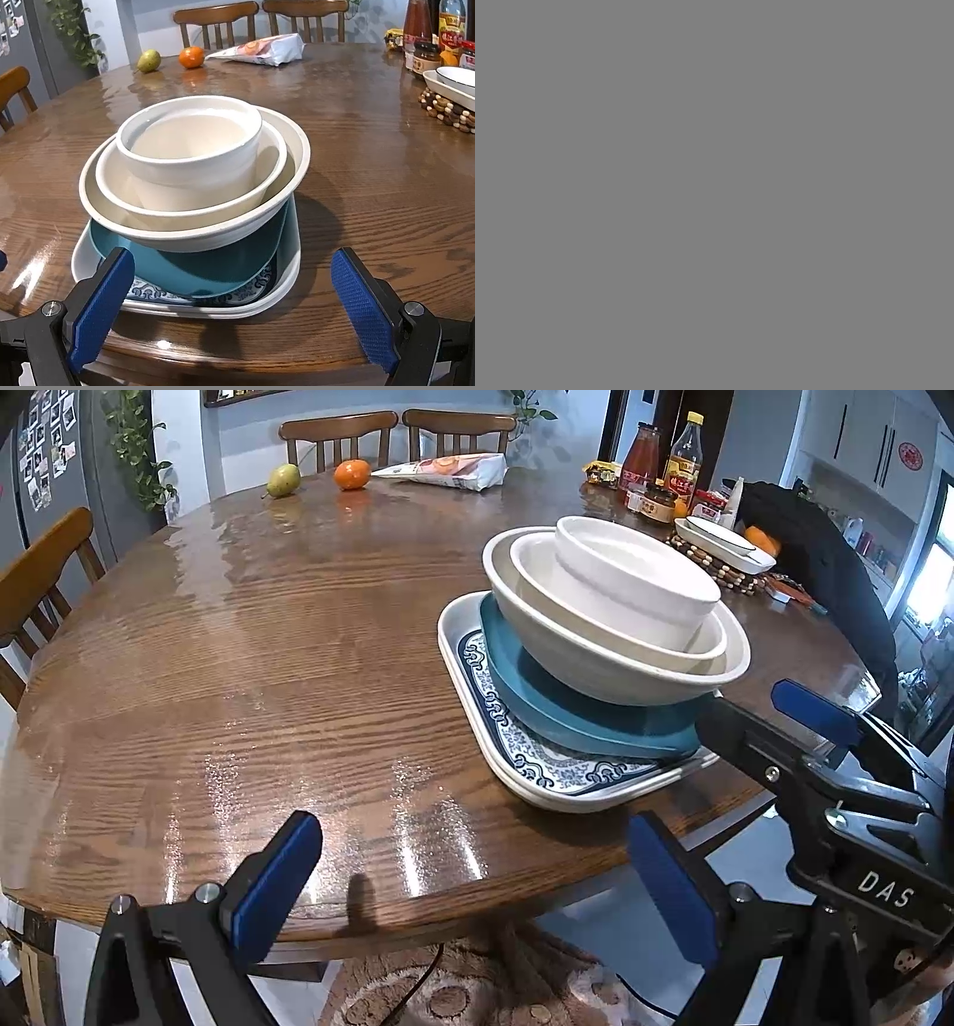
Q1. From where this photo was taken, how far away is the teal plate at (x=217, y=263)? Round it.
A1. 17 cm

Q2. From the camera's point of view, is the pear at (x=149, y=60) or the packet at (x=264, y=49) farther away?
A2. The pear

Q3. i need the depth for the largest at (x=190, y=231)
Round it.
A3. 11 cm

